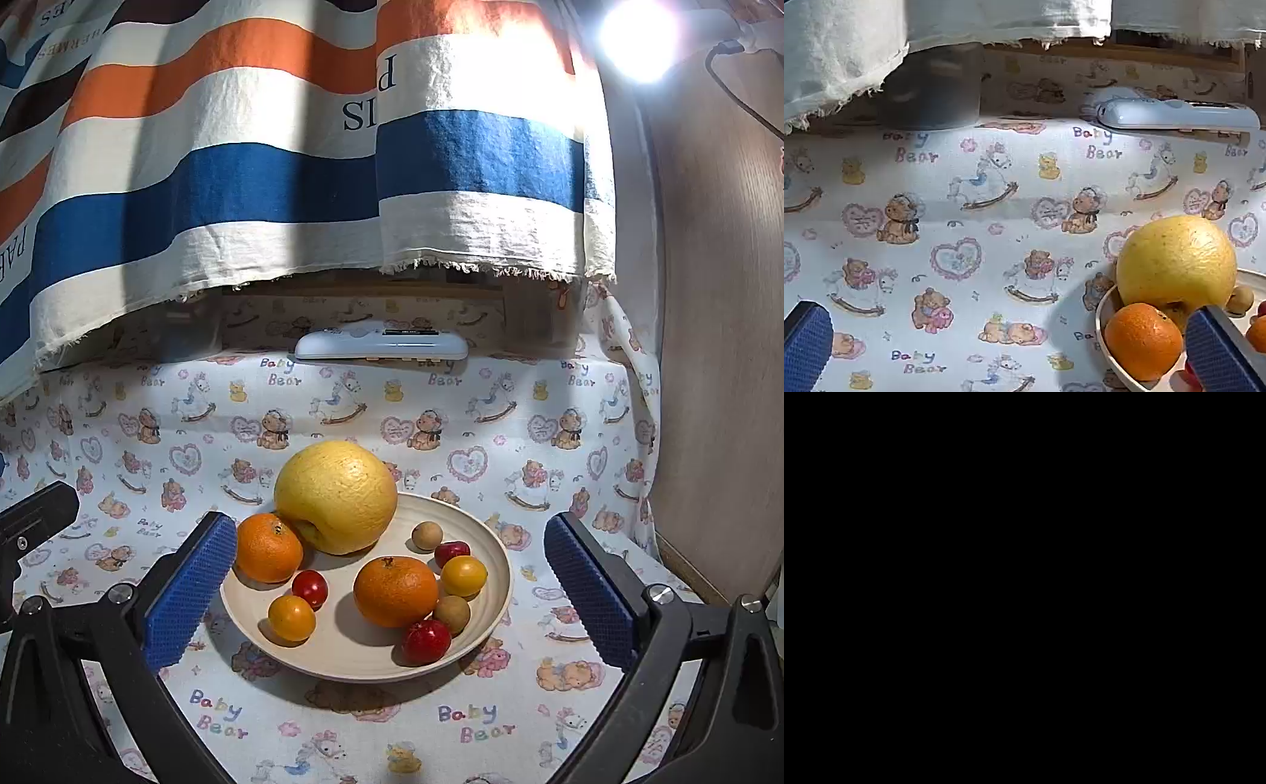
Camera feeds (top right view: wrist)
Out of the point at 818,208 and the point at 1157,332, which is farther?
the point at 818,208

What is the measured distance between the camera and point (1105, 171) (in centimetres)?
30.4

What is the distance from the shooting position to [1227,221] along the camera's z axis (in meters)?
0.36

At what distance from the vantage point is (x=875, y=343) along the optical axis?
0.897 ft

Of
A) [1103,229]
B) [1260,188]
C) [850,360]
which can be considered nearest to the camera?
[850,360]

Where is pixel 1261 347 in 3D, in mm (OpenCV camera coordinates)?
(148, 95, 222)

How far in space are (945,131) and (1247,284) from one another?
0.936 ft

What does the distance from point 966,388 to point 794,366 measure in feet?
0.59

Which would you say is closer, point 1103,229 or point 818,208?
point 818,208

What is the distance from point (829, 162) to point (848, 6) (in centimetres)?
13.1

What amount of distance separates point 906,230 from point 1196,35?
26.6 centimetres

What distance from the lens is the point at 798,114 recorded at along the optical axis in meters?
0.15

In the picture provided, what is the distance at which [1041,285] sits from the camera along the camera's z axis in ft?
1.04

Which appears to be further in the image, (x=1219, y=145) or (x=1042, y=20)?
(x=1219, y=145)

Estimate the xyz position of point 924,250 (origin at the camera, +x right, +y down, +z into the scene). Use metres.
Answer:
(-0.070, 0.039, 0.288)

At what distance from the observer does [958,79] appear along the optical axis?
281mm

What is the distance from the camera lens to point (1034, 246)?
12.12 inches

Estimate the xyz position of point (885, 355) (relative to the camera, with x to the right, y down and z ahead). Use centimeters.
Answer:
(-9.5, 11.0, 26.5)

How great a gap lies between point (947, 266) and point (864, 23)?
18.4 cm

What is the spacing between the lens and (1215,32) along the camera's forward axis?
0.27 meters

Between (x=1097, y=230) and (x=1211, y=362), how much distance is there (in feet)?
0.75

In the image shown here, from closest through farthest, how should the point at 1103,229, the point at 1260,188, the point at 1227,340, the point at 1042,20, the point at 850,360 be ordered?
1. the point at 1227,340
2. the point at 1042,20
3. the point at 850,360
4. the point at 1103,229
5. the point at 1260,188

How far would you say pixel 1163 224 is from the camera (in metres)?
0.28
